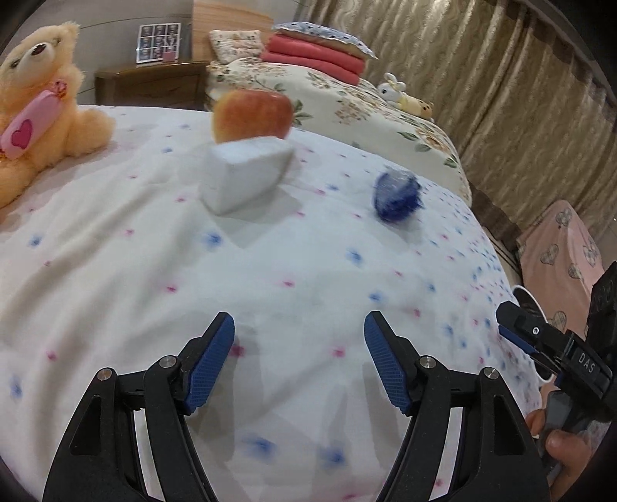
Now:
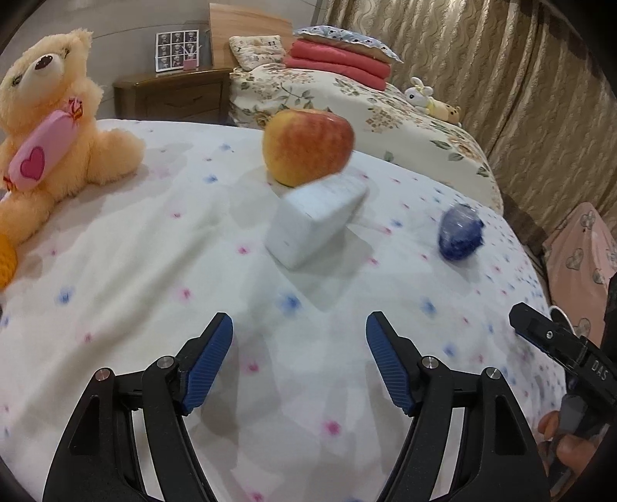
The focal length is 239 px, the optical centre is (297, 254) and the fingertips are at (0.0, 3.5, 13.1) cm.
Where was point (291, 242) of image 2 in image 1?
[216, 187]
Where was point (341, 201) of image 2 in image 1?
[261, 153]
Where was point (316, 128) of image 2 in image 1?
[253, 101]
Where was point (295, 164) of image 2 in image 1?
[236, 133]
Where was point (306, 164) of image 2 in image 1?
[245, 132]
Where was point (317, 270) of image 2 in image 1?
[243, 216]
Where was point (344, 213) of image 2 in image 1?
[266, 166]
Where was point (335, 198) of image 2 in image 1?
[256, 151]
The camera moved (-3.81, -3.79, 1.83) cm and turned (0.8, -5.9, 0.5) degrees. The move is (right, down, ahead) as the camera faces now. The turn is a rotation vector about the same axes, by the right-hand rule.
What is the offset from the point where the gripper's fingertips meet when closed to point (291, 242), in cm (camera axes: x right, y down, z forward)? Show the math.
In image 1: (216, 187)
Lens distortion: too large to triangulate
Depth ≈ 14.5 cm
Right of the camera = (x − centre x) × depth / focal length = (291 − 297) × 14.5 / 239 = -0.4 cm
Down from the camera = (y − centre y) × depth / focal length = (242 − 254) × 14.5 / 239 = -0.7 cm
From the fingertips = (right, down, depth) − fingertips = (-0.4, -0.7, 14.5) − (0.0, 3.5, 13.1) = (-0.4, -4.2, 1.4) cm
Between the fingers? no
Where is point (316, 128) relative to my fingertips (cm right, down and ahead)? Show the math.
In image 1: (253, 101)
Lens distortion: too large to triangulate
Depth ≈ 18.3 cm
Right of the camera ≈ 1.7 cm
Down from the camera ≈ -10.7 cm
From the fingertips = (right, down, depth) − fingertips = (1.7, -10.7, 18.3) − (0.0, 3.5, 13.1) = (1.7, -14.2, 5.2) cm
Between the fingers? no
